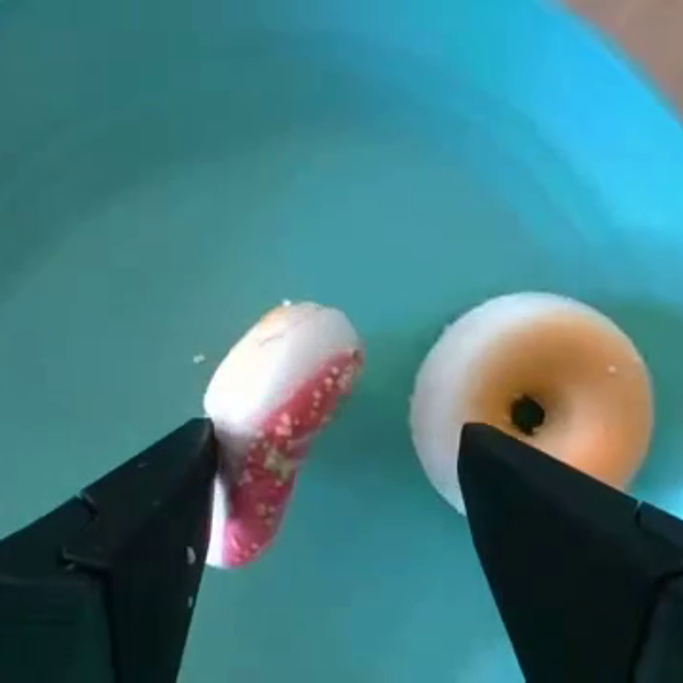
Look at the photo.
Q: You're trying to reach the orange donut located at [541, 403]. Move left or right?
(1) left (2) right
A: 2
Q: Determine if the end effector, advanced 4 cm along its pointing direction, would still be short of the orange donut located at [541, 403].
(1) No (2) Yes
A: 1
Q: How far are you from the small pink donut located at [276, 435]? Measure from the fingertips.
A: 0.6 in
